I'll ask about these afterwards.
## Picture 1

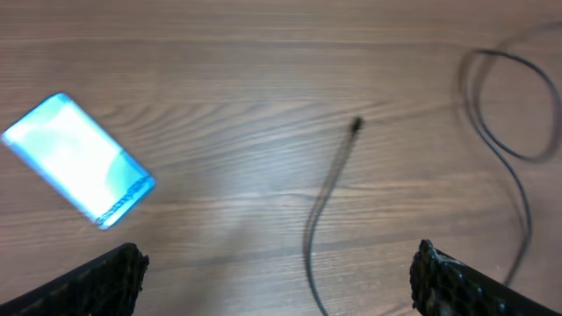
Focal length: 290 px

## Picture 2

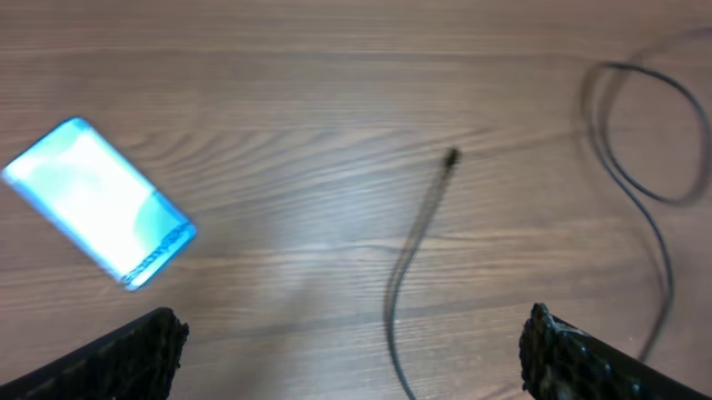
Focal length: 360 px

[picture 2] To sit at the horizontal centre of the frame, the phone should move right.
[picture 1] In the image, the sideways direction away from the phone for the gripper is right.
